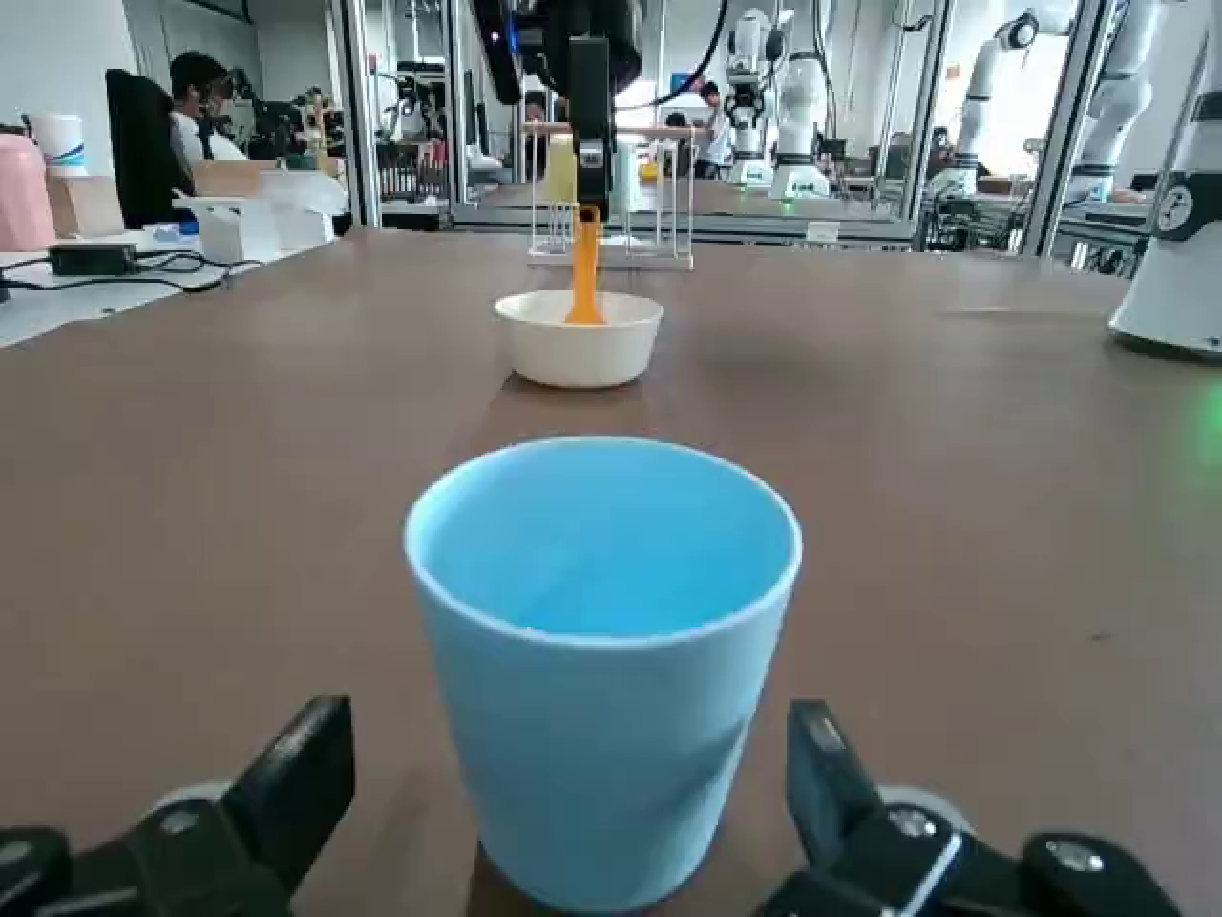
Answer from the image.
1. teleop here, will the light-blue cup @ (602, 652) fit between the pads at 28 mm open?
No.
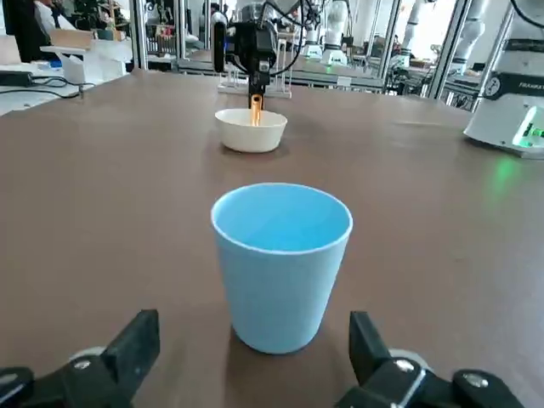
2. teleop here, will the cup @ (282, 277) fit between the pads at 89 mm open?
Yes.
